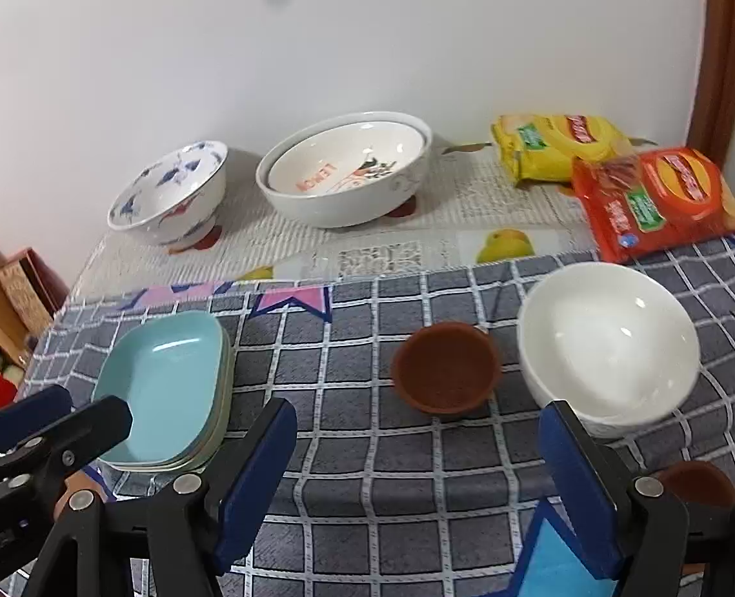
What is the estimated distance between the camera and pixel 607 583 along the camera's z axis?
0.155 m

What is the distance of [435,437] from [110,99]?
2.037 feet

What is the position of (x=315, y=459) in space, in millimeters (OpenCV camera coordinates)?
(-37, 108, 252)

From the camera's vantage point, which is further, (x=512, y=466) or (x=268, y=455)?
(x=512, y=466)

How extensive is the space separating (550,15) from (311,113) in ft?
1.117

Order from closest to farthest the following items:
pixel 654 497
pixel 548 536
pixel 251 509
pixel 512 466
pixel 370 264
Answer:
1. pixel 654 497
2. pixel 251 509
3. pixel 548 536
4. pixel 512 466
5. pixel 370 264

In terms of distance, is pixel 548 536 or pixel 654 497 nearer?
pixel 654 497

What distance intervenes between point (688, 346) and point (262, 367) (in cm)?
31.7

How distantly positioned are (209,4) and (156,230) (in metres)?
0.293

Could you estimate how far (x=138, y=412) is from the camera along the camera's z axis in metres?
0.305

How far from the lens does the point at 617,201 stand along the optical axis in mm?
295

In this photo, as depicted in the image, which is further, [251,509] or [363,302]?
[363,302]

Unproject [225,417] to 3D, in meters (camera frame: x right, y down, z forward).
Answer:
(-0.107, 0.087, 0.274)

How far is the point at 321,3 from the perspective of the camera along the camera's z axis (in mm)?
381

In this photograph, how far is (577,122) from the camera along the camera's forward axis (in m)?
0.397

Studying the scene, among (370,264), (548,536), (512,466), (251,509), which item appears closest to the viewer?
(251,509)

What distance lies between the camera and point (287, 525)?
22.7 centimetres

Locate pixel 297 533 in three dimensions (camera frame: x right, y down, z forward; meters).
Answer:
(-0.050, 0.151, 0.224)

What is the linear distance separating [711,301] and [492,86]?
1.215ft

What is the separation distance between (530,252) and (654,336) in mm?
147

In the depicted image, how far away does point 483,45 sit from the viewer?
16.13 inches

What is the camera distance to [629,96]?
16.72 inches

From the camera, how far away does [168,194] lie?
20.33 inches
